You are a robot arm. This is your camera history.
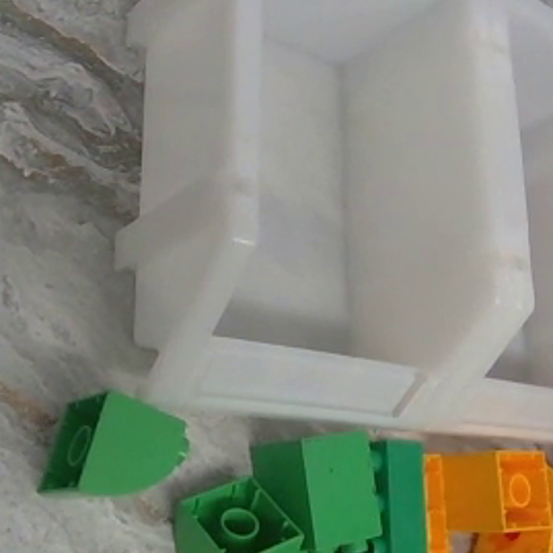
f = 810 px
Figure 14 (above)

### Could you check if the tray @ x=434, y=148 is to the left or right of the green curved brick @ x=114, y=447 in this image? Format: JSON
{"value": "right"}

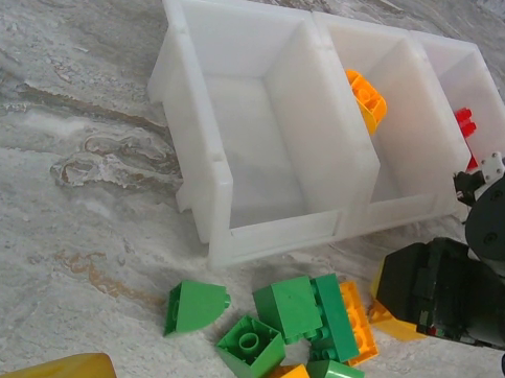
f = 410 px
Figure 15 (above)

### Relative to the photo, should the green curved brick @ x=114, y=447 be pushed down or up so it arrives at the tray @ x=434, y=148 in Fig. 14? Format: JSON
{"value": "up"}

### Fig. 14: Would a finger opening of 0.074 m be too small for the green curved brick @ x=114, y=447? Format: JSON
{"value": false}

